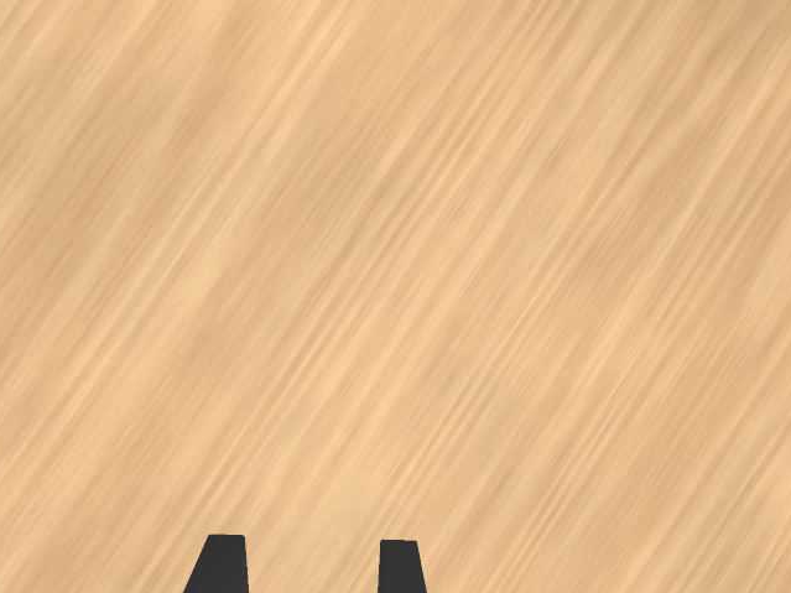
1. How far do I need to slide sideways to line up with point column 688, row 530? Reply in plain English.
Roughly 107 mm to the right.
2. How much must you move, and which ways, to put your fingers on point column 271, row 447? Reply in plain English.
About 11 mm to the left, 21 mm up and 19 mm forward.
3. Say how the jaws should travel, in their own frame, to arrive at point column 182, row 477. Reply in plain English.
31 mm to the left, 17 mm up and 13 mm forward in the hand's frame.
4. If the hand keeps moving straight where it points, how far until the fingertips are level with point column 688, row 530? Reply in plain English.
Roughly 35 mm ahead of the tips.
